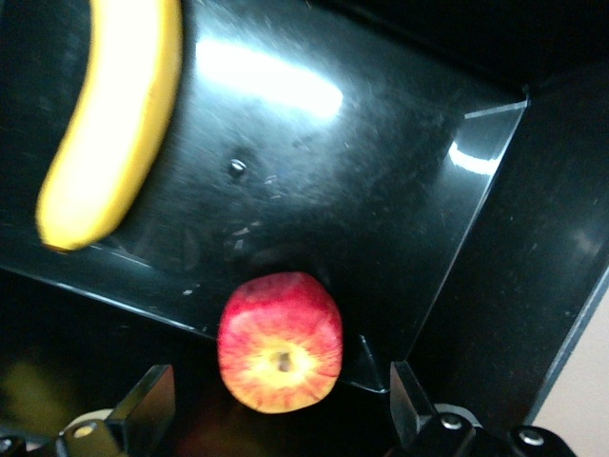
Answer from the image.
Ranked by vertical place in the image, with rank 1 nearest the top edge, which of the banana or the apple has the higher-numbered rank?
A) the apple B) the banana
A
To bring the apple into the middle of the view after focusing on the banana, should I tell the operator to pan left or right?
A) left B) right
B
If the hand sits mid-frame, which side of it, right or left, has more room to spare because of the banana?
A) right B) left
A
Sorting by position in the frame with the highest in the image listed first, which of the banana or the apple comes first?
A) the apple B) the banana
B
